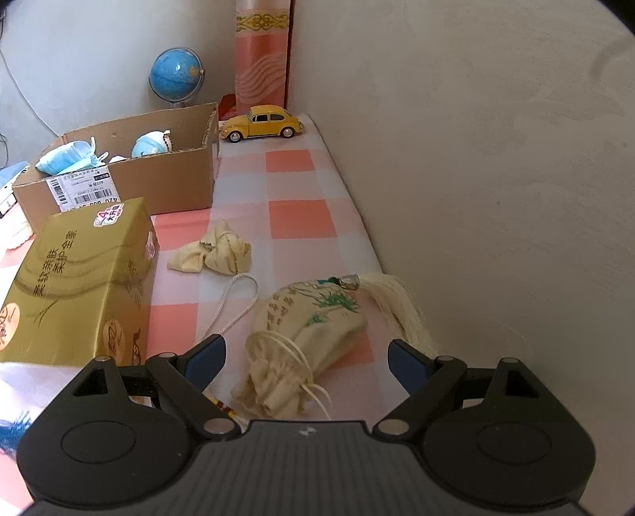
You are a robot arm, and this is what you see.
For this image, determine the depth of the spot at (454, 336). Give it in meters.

0.148 meters

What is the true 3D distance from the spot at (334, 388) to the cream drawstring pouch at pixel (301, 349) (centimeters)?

4.6 centimeters

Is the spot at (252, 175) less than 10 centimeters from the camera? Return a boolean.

false

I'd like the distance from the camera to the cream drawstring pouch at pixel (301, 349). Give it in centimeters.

13.0 centimeters

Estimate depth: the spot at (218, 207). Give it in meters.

0.265 meters

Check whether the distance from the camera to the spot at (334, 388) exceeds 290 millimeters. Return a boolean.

false

